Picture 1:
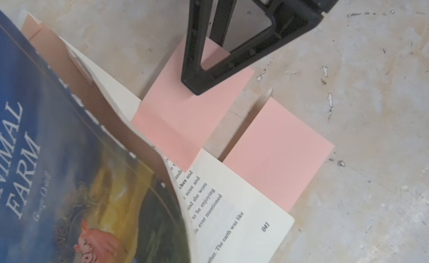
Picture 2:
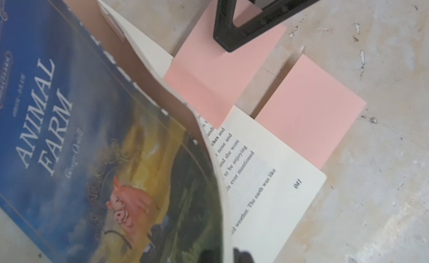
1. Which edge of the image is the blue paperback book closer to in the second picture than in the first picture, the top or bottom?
Top.
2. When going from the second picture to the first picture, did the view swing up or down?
Up.
